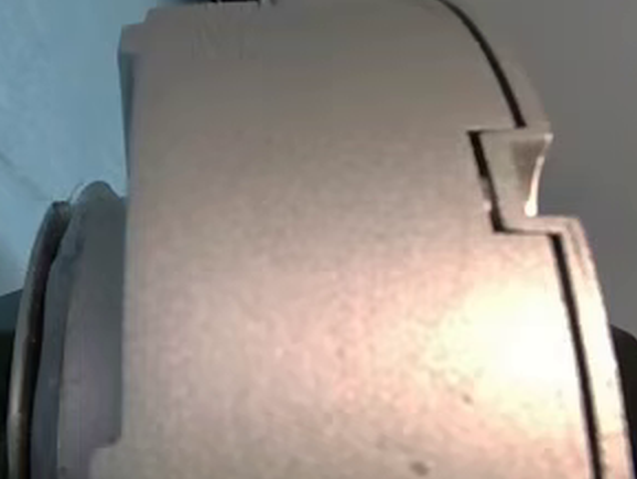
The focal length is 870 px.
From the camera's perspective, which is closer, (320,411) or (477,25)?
(320,411)

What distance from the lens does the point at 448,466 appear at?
6.1 cm

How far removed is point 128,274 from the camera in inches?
2.44

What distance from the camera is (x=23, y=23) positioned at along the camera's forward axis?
0.656 feet

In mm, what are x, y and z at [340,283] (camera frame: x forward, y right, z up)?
(64, 1, -3)

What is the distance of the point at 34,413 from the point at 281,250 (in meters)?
0.02

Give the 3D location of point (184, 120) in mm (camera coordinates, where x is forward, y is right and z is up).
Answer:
(69, -11, 10)

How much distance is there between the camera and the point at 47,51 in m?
0.21

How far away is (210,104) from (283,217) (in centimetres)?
1.2

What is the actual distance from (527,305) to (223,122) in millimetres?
27

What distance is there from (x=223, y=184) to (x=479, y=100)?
0.02 m

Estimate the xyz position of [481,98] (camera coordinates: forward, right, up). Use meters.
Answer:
(0.075, 0.013, 0.012)

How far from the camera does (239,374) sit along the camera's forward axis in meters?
0.06

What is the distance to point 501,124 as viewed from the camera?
0.07m

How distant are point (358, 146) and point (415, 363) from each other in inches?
0.71

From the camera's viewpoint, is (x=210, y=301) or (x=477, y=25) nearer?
(x=210, y=301)

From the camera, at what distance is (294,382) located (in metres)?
0.06

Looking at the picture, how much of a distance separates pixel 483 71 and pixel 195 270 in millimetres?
32

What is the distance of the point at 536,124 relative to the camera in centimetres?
7.5

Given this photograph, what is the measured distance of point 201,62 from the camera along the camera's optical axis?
2.90 inches
